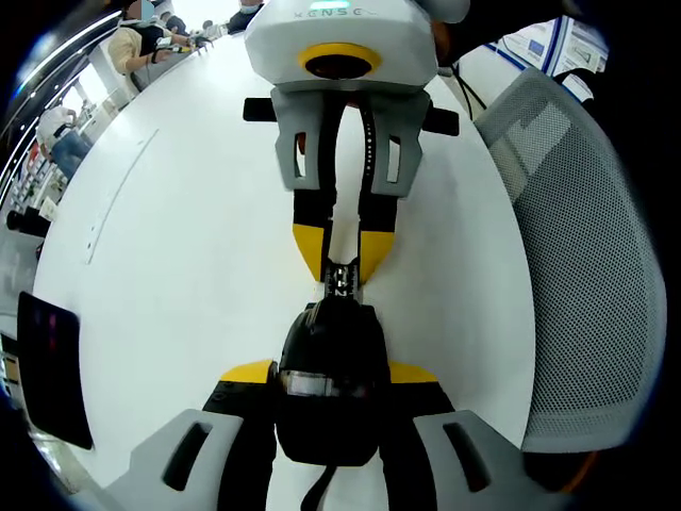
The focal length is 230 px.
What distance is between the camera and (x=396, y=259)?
18.5cm

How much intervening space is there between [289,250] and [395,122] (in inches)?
5.09

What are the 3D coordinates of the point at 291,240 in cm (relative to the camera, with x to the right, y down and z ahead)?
(-3.9, -1.6, 19.2)

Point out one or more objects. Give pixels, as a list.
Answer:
- tape measure [332,341]

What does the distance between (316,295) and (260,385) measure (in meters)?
0.101

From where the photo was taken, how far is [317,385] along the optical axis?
75 mm

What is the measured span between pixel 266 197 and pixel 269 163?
1.93 inches

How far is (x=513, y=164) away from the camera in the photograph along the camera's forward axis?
221 mm

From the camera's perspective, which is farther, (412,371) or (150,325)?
(150,325)

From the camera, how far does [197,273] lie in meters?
0.182

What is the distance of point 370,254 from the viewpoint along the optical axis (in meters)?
0.149

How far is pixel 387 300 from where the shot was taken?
0.568 ft

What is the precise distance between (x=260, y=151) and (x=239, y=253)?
0.435 feet

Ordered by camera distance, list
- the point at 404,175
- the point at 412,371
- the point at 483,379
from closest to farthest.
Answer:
the point at 412,371
the point at 404,175
the point at 483,379

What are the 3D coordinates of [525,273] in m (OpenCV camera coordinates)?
(0.197, 0.015, 0.174)

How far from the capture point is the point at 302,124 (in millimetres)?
110

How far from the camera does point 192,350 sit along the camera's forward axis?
0.509 feet

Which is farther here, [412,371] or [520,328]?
[520,328]
